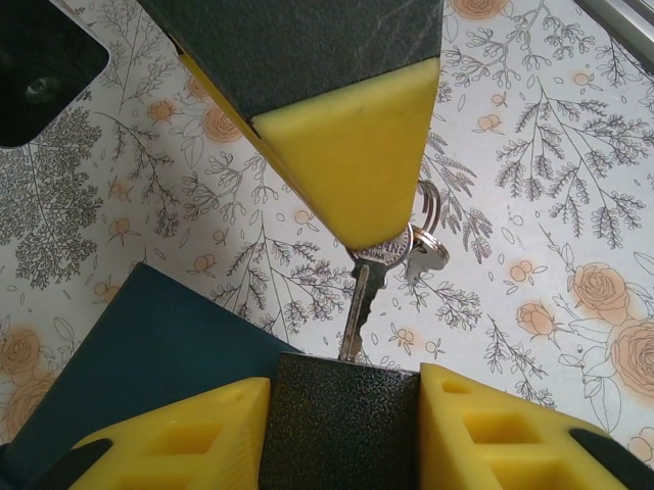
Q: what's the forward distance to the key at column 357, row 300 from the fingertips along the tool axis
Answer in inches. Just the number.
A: 0.7
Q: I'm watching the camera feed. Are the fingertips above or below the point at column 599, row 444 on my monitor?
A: above
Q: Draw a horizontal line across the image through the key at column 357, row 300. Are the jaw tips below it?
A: yes
